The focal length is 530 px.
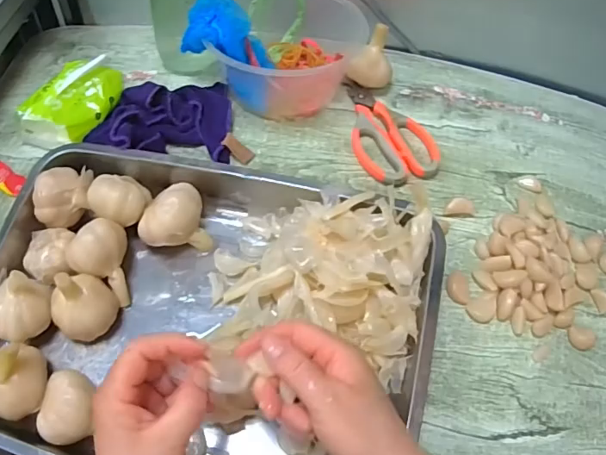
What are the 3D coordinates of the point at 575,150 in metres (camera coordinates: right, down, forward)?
(0.331, -0.105, 0.583)

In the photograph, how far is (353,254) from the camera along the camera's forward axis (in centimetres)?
40.9

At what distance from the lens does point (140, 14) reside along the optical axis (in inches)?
26.63

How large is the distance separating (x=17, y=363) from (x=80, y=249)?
10.8 cm

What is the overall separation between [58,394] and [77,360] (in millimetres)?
59

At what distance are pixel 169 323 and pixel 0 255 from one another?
17.4 centimetres

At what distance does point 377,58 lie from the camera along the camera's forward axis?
566 mm

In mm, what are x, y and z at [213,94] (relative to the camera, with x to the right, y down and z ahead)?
(-94, -145, 552)

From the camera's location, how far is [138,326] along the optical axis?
43.6 centimetres

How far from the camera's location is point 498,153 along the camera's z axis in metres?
0.566

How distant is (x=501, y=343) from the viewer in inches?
17.63

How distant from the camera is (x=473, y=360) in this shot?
438 millimetres

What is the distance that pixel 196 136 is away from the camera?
0.542 meters

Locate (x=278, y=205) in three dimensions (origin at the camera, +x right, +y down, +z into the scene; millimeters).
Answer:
(-23, -20, 492)

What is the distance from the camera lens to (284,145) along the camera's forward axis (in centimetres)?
55.2
